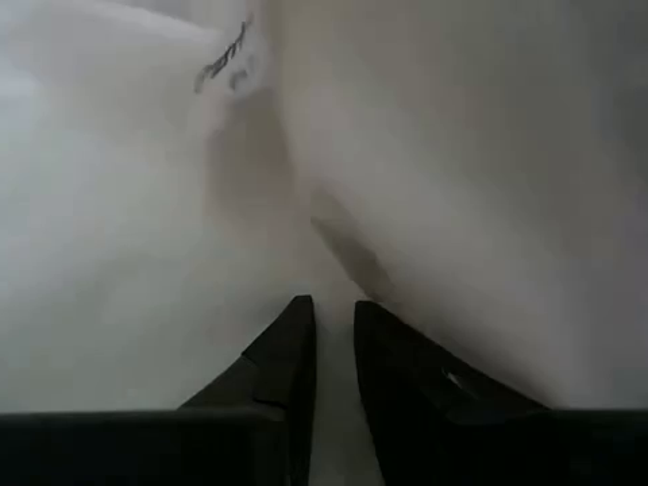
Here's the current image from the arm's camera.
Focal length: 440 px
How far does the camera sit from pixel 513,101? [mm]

135mm

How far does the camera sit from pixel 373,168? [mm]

127mm

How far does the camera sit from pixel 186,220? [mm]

115mm

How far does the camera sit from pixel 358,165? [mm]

126mm

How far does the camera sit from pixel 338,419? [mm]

101mm

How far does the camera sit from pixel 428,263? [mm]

118mm

